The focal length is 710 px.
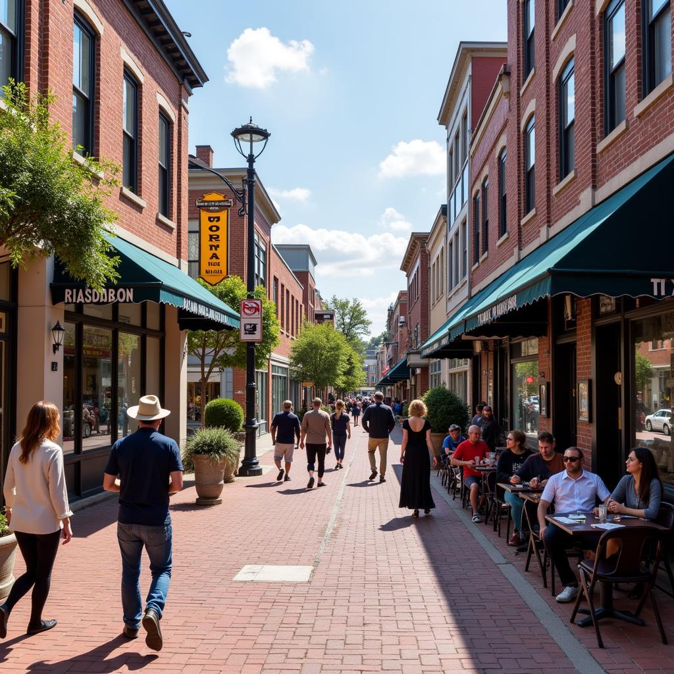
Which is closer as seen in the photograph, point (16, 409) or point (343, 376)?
point (16, 409)

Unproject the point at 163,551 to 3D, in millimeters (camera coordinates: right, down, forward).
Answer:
(-1348, 1665, 5488)

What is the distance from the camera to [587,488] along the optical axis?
7141mm

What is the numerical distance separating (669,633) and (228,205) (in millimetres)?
16206

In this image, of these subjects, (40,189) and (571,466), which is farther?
(571,466)

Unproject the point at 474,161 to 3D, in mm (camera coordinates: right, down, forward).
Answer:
(4131, -5254, 21156)

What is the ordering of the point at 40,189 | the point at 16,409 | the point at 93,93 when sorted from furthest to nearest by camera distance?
the point at 93,93 > the point at 16,409 > the point at 40,189

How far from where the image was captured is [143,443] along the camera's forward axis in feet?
18.1

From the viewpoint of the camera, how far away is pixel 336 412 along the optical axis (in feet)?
63.9

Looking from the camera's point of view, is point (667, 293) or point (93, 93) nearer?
point (667, 293)

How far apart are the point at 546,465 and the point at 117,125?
9431mm

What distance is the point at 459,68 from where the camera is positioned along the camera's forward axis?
2438cm

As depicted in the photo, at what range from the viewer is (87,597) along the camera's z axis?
656 cm

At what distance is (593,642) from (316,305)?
67.1m

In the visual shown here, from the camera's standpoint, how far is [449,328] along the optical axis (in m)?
14.6

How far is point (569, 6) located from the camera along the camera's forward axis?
37.2 ft

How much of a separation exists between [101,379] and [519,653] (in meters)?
9.25

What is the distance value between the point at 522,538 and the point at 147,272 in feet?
20.8

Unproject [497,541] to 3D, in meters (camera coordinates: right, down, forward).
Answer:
(2.10, 2.67, 9.23)

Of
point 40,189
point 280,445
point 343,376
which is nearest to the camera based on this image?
point 40,189

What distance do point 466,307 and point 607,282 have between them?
41.3 feet

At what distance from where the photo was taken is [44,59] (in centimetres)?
996

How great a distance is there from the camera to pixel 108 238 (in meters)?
11.3
